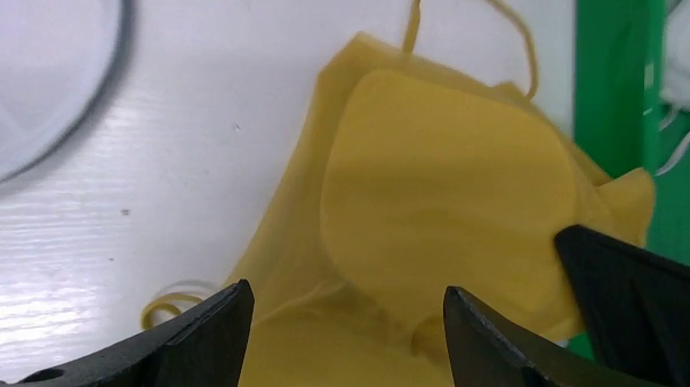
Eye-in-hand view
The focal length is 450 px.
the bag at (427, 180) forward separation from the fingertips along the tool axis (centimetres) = 7
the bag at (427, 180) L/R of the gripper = right
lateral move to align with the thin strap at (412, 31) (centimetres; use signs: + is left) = -3
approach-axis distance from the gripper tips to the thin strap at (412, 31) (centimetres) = 16
